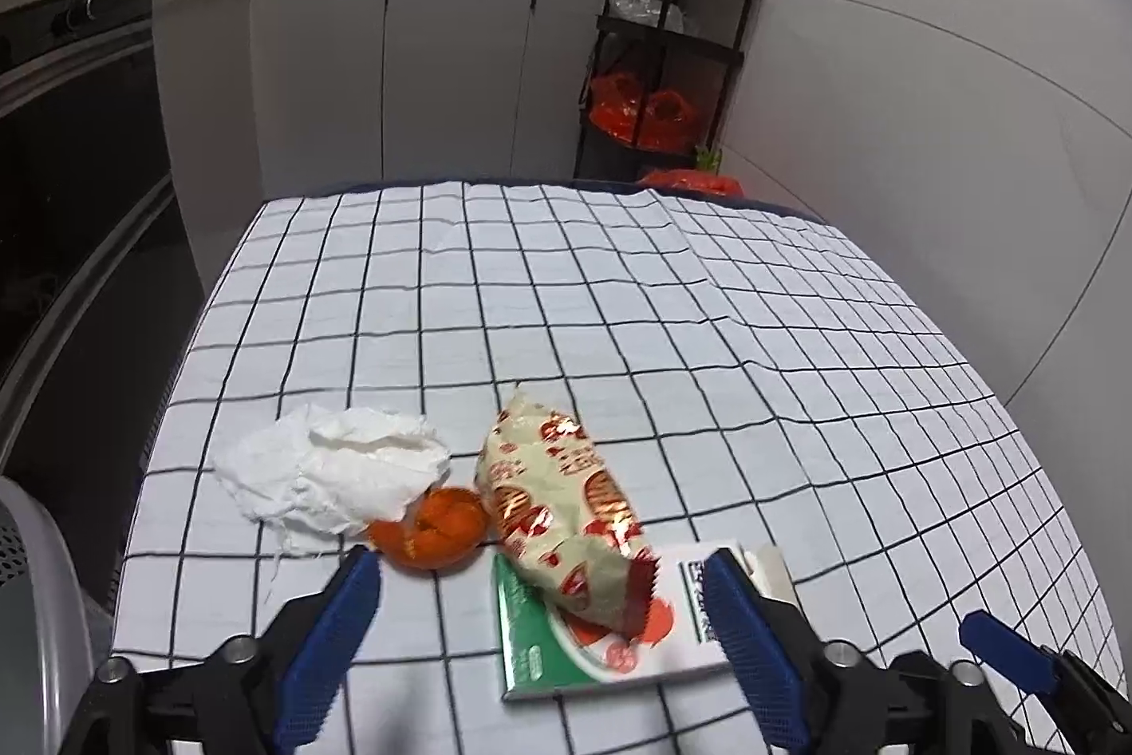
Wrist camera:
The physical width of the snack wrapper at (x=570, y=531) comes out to 4 centimeters.
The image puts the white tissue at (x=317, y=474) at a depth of 19 centimeters.
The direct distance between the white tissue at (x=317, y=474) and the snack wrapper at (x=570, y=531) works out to 11 centimeters.
